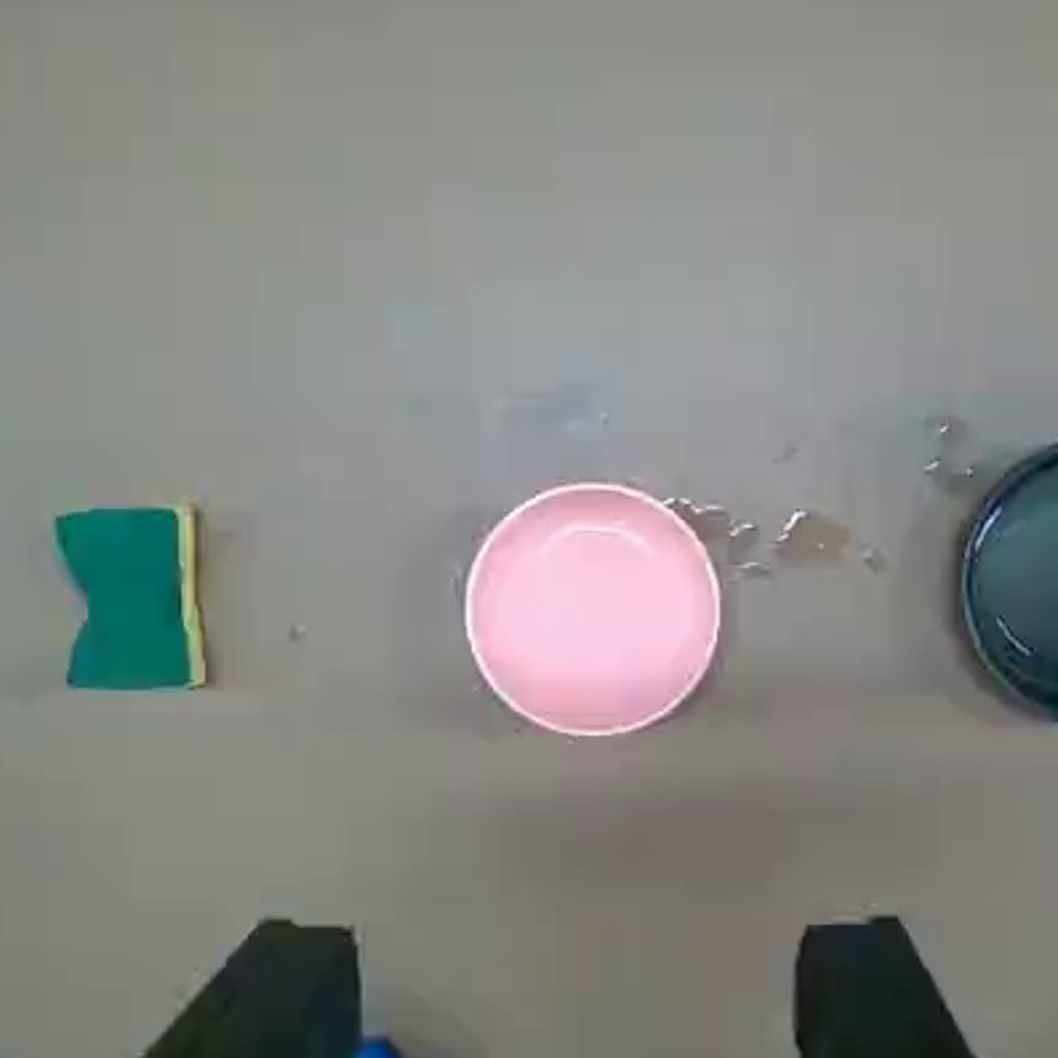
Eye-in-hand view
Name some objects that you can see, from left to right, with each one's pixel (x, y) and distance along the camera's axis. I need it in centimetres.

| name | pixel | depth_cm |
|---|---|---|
| green sponge | [134, 571] | 58.7 |
| pink bowl | [592, 608] | 58.7 |

